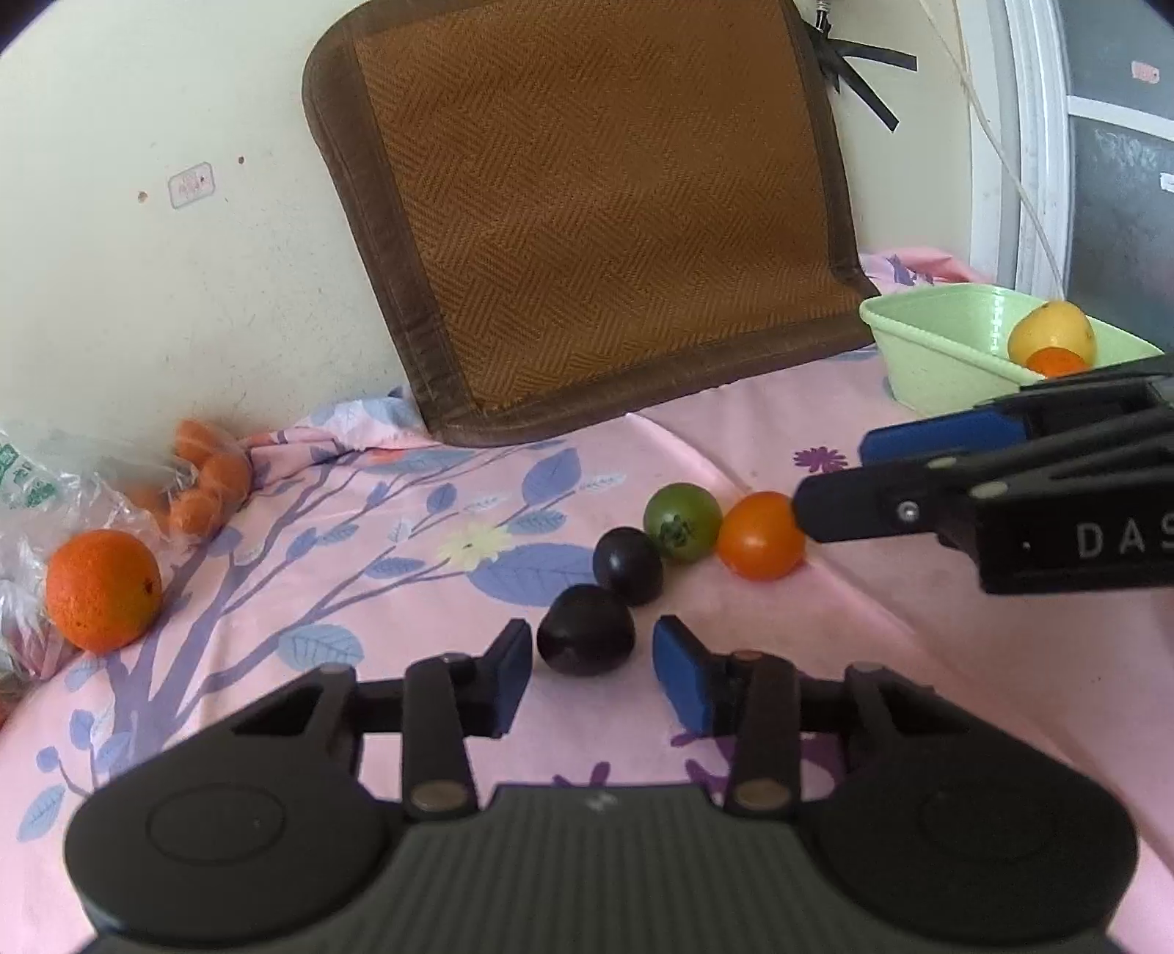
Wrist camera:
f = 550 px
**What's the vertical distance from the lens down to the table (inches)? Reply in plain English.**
It's 5.1 inches up.

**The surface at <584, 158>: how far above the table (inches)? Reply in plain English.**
It's 5.9 inches up.

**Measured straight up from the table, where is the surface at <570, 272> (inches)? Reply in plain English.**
It's 2.8 inches up.

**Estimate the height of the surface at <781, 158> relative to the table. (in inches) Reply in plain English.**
Its height is 5.5 inches.

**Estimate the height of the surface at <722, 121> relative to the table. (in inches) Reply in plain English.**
It's 6.7 inches up.

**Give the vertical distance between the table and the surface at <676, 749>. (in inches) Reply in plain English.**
It's 0.0 inches up.

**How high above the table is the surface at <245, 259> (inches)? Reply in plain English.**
It's 5.7 inches up.

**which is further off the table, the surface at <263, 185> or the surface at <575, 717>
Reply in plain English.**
It's the surface at <263, 185>.

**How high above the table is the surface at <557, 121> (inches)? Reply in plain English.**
It's 7.1 inches up.

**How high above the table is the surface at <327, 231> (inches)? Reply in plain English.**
Its height is 5.6 inches.

